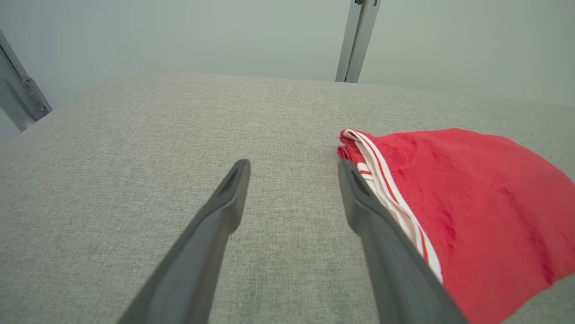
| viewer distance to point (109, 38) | 0.568 meters |
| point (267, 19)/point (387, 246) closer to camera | Point (387, 246) |
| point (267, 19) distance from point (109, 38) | 0.440 meters |
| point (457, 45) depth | 0.625 meters |
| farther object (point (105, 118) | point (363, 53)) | Point (363, 53) |
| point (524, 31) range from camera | 0.597 meters |
